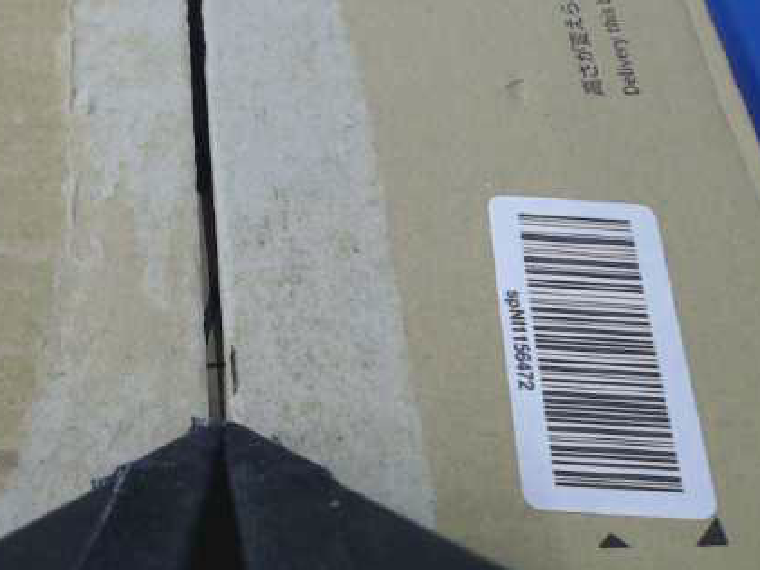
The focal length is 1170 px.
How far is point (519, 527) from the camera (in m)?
0.174
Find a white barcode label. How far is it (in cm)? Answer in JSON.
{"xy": [609, 442], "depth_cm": 18.2}
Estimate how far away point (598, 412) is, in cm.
18.4
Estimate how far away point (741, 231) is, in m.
0.204
